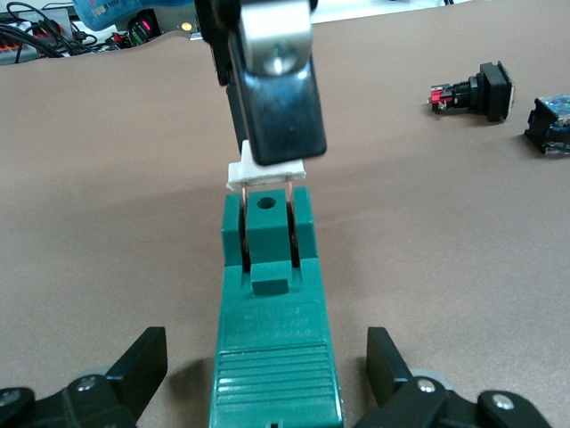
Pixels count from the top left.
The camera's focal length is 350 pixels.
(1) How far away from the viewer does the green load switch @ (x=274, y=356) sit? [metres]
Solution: 0.121 m
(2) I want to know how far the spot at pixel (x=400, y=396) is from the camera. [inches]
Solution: 4.0 in
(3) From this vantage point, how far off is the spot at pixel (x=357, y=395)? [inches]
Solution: 5.5 in
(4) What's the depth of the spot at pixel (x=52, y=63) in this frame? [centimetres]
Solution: 57.6 cm
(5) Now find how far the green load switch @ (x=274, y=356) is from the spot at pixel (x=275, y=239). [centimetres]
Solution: 4.8 cm
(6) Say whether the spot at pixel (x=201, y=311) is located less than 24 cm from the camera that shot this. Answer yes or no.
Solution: Yes
